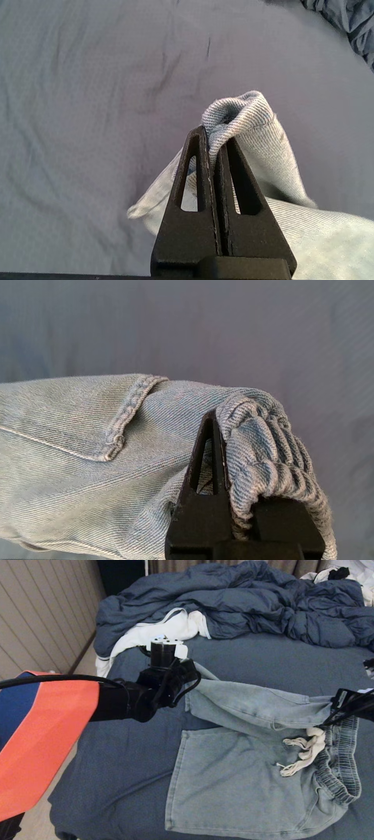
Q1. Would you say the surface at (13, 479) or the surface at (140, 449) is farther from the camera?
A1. the surface at (13, 479)

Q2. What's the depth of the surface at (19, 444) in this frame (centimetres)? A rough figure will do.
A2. 21 centimetres

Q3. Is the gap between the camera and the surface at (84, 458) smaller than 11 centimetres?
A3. no

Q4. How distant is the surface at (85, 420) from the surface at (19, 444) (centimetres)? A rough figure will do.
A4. 7 centimetres

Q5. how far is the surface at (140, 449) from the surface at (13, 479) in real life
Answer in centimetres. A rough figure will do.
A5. 12 centimetres

